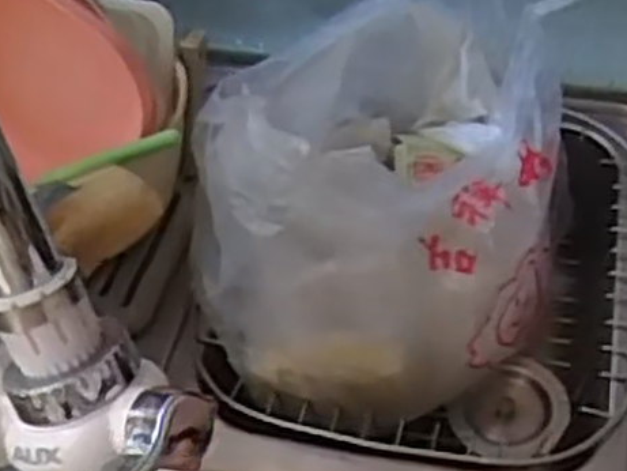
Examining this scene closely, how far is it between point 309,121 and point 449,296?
0.156m

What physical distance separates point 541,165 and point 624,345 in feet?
0.425

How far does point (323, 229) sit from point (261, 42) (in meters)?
0.349

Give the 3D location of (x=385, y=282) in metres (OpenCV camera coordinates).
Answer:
(0.045, 0.028, 0.620)

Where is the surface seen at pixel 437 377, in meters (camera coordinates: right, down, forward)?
(0.082, 0.093, 0.674)

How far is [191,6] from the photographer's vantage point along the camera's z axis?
90.5 cm

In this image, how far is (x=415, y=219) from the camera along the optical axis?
0.615 m

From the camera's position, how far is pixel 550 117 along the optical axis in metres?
0.711

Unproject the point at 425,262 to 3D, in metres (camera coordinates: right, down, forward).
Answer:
(0.070, 0.016, 0.628)

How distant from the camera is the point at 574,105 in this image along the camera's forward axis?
2.618ft

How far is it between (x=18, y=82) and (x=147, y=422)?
1.152ft

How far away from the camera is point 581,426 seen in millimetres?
619

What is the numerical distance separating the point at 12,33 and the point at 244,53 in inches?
11.24

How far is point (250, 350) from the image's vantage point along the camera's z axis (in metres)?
0.640

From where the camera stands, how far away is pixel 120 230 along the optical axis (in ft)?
1.732

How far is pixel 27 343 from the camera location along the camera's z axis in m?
0.344

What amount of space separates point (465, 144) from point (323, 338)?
190 millimetres

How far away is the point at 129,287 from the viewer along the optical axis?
2.304 feet
